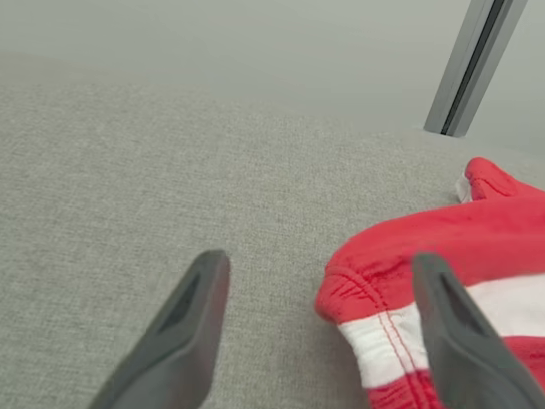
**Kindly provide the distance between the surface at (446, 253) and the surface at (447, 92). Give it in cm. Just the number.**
56.6

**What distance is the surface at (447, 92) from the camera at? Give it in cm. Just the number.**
68.8

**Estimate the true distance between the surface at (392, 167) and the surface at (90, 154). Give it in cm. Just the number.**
19.0

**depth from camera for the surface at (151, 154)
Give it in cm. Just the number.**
30.6

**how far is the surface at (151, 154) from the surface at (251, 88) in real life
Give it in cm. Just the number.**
42.6

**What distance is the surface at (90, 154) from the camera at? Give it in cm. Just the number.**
29.7

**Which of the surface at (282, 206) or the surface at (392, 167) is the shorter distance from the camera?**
surface at (282, 206)

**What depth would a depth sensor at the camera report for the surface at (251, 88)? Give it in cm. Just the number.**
70.9

